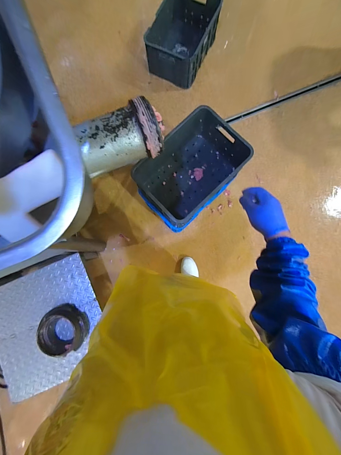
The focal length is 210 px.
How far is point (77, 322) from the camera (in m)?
1.04
